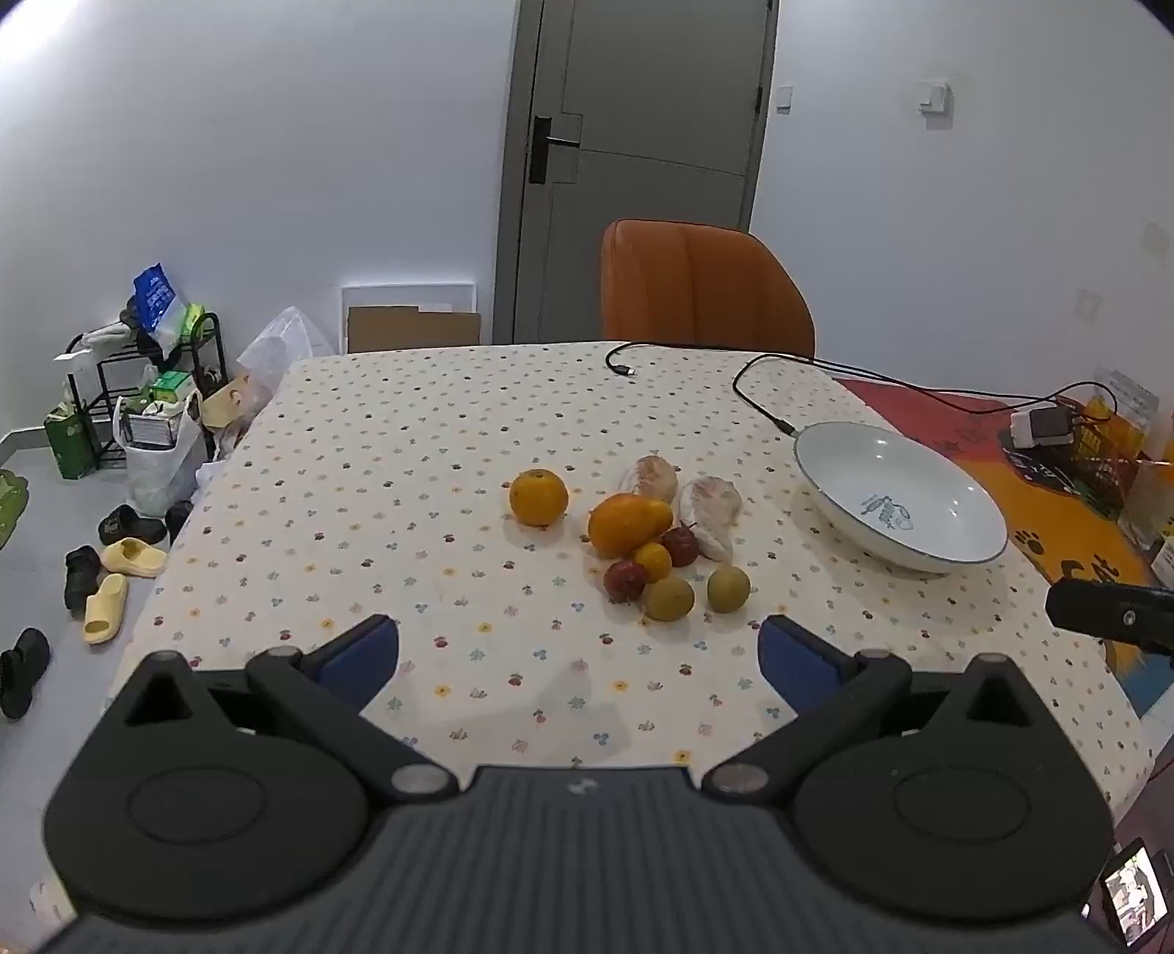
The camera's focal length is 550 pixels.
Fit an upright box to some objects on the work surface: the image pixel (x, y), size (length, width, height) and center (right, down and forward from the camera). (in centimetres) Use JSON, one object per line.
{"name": "green round fruit", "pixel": [671, 598], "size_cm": [2.7, 1.7, 1.9], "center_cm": [4.7, 7.2, 30.5]}
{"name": "green round fruit", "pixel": [728, 587], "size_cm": [2.2, 2.1, 2.0], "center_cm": [8.4, 7.0, 31.6]}

